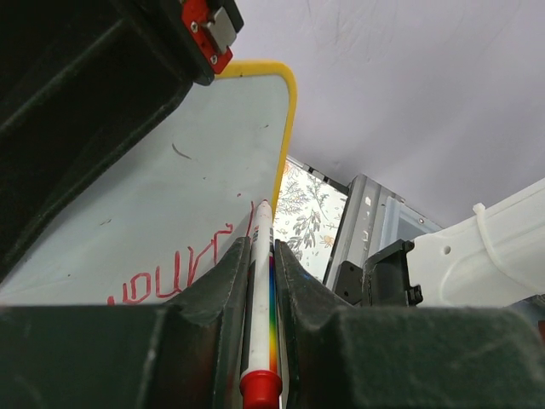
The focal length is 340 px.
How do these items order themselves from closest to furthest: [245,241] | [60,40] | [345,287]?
[60,40] → [245,241] → [345,287]

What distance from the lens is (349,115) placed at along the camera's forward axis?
1.676 feet

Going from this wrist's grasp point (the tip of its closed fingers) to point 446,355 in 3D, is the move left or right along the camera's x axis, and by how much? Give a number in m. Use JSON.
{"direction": "right", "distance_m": 0.018}

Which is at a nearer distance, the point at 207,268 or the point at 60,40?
the point at 60,40

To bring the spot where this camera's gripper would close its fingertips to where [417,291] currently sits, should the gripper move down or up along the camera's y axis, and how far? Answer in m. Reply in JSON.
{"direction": "down", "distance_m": 0.046}

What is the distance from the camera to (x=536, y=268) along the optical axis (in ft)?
0.668

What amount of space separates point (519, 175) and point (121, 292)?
22.45 inches

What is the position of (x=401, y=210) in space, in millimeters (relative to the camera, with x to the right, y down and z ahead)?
(231, 6, 567)

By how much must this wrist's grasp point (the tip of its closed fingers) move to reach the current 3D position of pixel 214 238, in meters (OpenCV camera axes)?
(-0.026, -0.002, 0.027)

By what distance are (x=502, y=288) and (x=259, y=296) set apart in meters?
0.202

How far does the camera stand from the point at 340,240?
1.545 ft

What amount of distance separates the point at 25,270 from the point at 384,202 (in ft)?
1.762

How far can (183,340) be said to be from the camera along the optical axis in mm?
41

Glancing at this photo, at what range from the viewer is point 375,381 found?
0.030 metres

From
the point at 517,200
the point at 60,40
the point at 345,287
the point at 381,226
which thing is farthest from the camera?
the point at 381,226

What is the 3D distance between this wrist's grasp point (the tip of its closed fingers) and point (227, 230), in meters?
0.040

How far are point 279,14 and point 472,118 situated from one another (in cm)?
30.2

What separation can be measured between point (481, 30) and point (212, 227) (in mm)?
420

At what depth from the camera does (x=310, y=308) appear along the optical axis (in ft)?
0.242

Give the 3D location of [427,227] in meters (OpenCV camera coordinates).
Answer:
(0.278, 0.035, 0.569)

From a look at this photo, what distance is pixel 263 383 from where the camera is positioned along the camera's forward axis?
2.92 inches

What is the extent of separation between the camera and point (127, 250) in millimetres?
133

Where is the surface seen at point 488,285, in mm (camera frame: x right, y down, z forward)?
(150, 53, 223)

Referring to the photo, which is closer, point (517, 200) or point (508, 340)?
point (508, 340)

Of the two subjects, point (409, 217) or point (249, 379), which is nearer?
point (249, 379)

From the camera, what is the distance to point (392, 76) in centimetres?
45.4

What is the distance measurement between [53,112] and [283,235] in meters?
0.371
